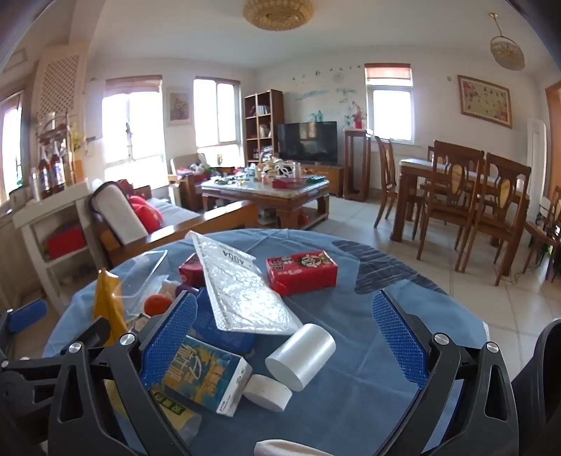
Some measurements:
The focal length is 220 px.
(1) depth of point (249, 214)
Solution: 120.3 centimetres
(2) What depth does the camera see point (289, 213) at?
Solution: 188.6 centimetres
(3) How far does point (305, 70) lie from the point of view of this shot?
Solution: 324.3 centimetres
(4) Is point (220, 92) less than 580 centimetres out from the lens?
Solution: yes
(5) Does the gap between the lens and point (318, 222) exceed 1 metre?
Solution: yes
